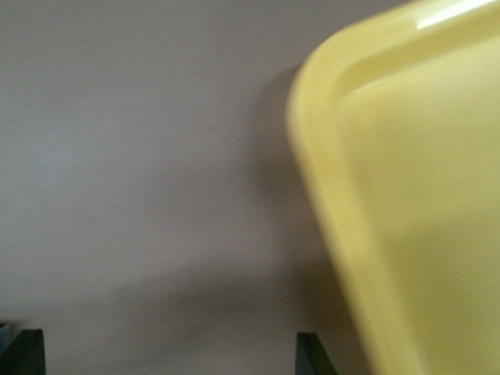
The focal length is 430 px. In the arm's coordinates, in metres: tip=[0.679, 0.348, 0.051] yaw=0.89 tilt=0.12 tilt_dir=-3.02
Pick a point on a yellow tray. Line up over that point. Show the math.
Yellow tray: at (425, 106)
Going straight down, the gripper lands at: (189, 298)
Error right in the picture ≈ 0.113 m
Error up in the picture ≈ 0.094 m
Picture right, in the arm's axes = (cos(yaw), sin(yaw)) = (cos(0.89), sin(0.89)) = (0.629, 0.777)
Picture up, in the arm's axes = (-sin(yaw), cos(yaw)) = (-0.777, 0.629)
Move = error right × picture right + error up × picture up = 0.113 × (0.629, 0.777) + 0.094 × (-0.777, 0.629) = (-0.002, 0.147) m
Goal = tip + move = (0.679, 0.348) + (-0.002, 0.147) = (0.677, 0.495) m
Length of the move = √((-0.002)² + 0.147²) = 0.147 m
Lined up before moving (within 0.02 m)? 0.147 ≥ 0.02, so no
